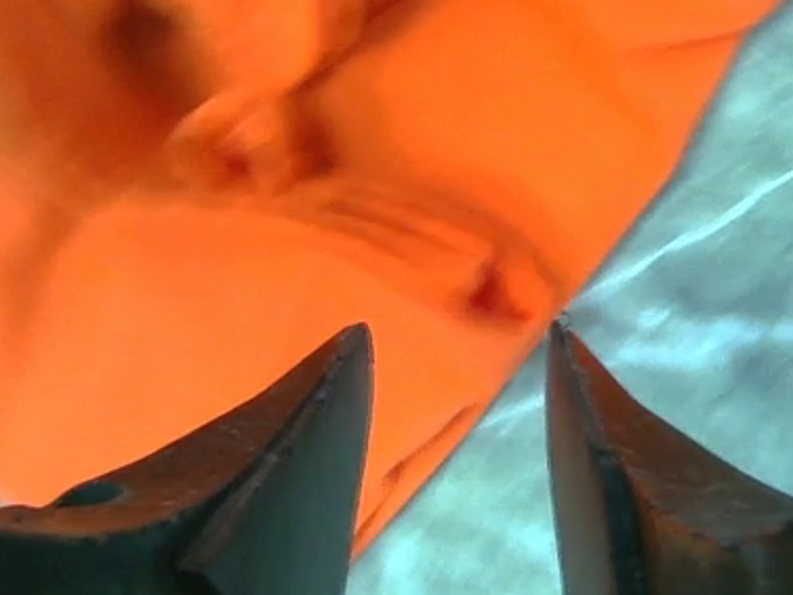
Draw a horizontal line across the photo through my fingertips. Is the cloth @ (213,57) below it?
no

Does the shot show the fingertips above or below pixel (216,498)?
above

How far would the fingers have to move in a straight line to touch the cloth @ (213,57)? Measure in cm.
9.8

